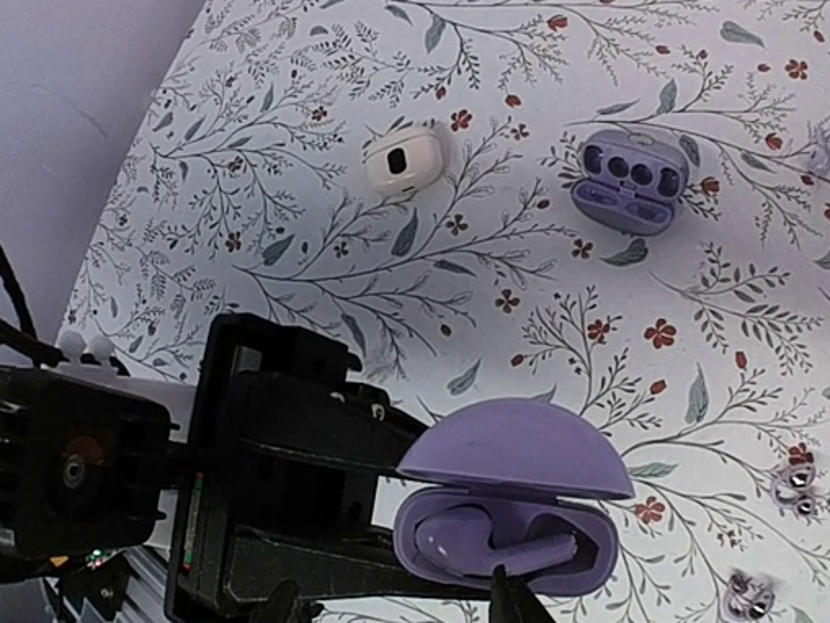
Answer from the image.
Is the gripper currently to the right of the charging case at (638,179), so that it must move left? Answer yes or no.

No.

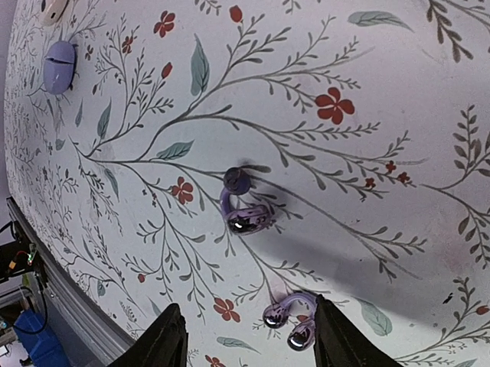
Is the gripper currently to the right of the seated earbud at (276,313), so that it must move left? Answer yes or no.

No.

